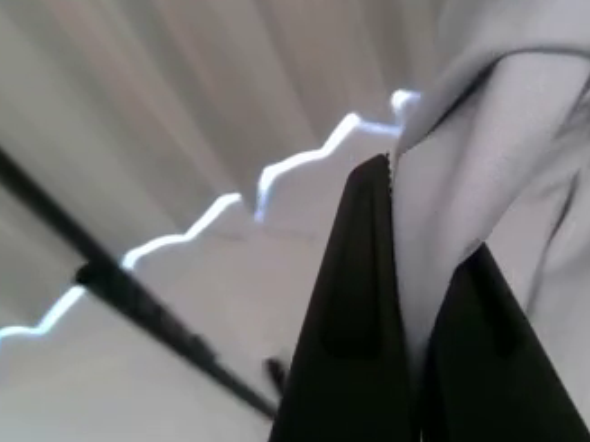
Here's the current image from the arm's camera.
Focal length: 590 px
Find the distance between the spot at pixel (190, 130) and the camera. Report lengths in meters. Roughly 1.30 m
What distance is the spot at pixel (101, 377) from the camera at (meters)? Roughly 1.40 m
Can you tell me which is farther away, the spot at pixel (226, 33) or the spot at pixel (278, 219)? The spot at pixel (278, 219)
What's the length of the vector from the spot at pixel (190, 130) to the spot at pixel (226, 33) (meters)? Roughly 0.23 m
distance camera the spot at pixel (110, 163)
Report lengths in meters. Roughly 1.30 m
